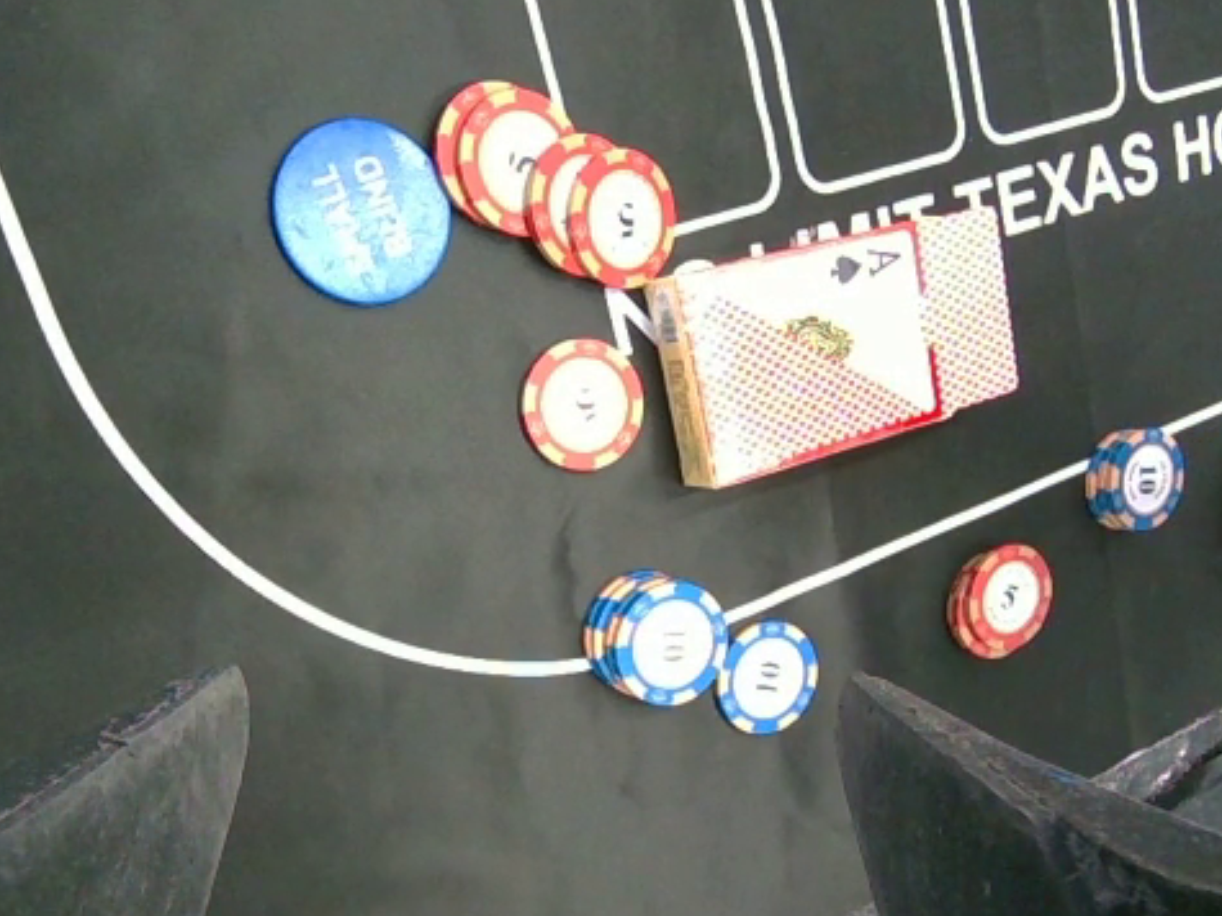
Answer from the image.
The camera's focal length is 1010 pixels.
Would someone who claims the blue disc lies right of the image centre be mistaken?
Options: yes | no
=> yes
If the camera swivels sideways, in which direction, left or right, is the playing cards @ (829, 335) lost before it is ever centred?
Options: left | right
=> left
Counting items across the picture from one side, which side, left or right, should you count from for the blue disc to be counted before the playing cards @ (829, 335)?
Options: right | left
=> left
